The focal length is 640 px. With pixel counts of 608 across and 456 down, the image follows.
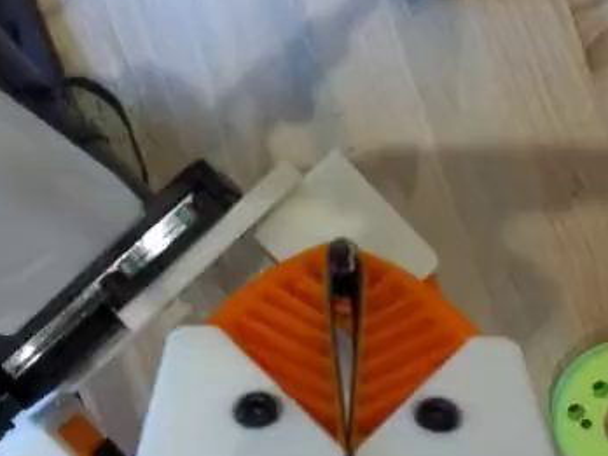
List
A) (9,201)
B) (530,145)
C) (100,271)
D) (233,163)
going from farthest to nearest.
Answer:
(233,163) > (530,145) > (100,271) > (9,201)

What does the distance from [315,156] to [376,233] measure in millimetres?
174

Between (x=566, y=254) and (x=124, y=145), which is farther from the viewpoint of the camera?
(x=124, y=145)

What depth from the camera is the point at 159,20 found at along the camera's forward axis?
0.384 m

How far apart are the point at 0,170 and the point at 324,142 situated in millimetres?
235

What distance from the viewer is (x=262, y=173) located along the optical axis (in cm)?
38.4

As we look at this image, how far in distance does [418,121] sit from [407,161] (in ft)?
0.077

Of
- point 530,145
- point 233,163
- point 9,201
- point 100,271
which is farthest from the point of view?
point 233,163

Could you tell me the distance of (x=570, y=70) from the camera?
0.347 metres

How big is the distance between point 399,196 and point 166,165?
142 millimetres

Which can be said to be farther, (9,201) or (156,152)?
(156,152)

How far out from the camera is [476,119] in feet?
1.175

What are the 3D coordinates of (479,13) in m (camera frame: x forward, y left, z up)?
(0.352, -0.097, 0.119)

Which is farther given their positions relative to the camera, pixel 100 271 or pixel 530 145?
pixel 530 145

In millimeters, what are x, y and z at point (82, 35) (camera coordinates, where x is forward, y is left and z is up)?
(394, 132, 116)

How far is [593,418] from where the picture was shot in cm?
34.6

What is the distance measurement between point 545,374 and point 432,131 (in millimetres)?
157

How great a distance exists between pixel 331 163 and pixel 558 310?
0.219 m

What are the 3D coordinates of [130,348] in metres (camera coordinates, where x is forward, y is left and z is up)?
(0.412, 0.110, -0.077)

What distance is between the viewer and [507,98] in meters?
0.354

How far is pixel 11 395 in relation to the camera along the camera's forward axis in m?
0.205

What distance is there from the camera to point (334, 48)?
36.8 centimetres

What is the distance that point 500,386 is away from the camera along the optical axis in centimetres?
14.7
